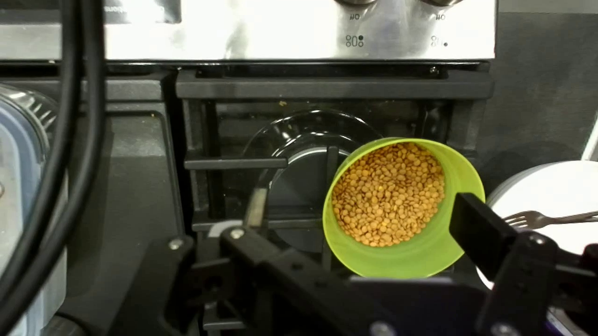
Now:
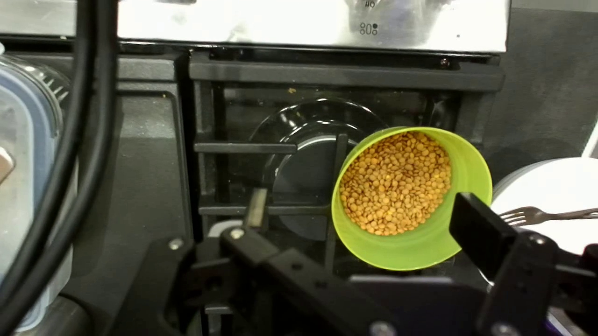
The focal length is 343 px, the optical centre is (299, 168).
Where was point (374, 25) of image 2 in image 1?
[360, 37]
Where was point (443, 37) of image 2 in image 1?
[430, 46]
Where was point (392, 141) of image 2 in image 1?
[382, 152]
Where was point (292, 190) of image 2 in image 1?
[285, 203]
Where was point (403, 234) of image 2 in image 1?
[399, 245]
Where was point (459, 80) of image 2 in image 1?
[448, 89]
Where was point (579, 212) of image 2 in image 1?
[580, 215]
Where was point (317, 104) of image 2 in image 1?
[310, 115]
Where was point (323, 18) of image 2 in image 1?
[308, 32]
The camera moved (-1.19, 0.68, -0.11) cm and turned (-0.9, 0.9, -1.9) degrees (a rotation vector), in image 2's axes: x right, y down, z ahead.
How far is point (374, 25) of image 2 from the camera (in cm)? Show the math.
In image 1: (360, 37)
Lens distortion: small
Without the rotation = (360, 37) rotated by (0.9, -0.9, 1.9) degrees = (359, 33)
Shift in x = 359 - 374 = -15 px
Pixels from centre = 359 - 299 = 60 px
Depth = (focal length * move right - pixels from centre * move ahead) / shift = (343 * (-1.19) - 60 * (-0.11)) / (-15) = (-408.17 - (-6.6)) / (-15) = -401.57 / (-15) = 26.8 cm
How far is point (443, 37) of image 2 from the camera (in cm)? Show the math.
In image 1: (430, 46)
Lens distortion: small
Without the rotation = (430, 46) rotated by (0.9, -0.9, 1.9) degrees = (429, 45)
Shift in x = 429 - 443 = -14 px
Pixels from centre = 429 - 299 = 130 px
Depth = (focal length * move right - pixels from centre * move ahead) / shift = (343 * (-1.19) - 130 * (-0.11)) / (-14) = (-408.17 - (-14.3)) / (-14) = -393.87 / (-14) = 28.1 cm
